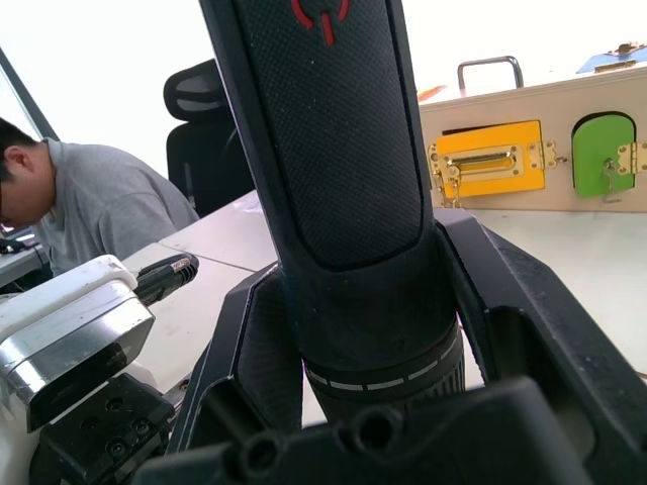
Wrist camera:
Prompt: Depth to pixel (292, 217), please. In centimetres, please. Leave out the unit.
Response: 6.7

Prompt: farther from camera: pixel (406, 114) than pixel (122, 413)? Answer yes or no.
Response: No

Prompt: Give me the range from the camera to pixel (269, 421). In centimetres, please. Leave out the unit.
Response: 6.5

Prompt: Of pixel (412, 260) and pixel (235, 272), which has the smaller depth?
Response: pixel (412, 260)

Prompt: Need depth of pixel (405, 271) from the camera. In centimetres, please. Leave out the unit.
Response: 7.2

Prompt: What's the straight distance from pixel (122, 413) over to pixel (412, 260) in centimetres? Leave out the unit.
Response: 12.9

